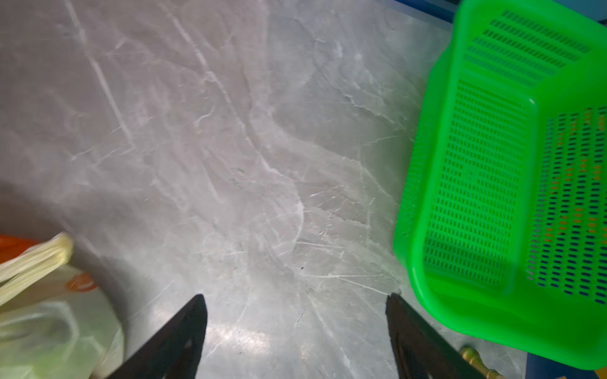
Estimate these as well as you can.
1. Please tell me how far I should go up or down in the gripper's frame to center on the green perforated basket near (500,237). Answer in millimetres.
The gripper's vertical error to the green perforated basket near (500,237), expressed in its own frame, is 126 millimetres down.
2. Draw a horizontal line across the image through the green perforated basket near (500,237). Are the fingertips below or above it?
In the image, the fingertips are below the green perforated basket near (500,237).
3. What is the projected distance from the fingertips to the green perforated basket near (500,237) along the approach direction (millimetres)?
The green perforated basket near (500,237) is 186 millimetres ahead.
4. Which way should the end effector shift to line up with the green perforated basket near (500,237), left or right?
From what I can see, right.
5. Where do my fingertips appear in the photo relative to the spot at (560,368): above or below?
The fingertips appear above the spot at (560,368) in the photo.
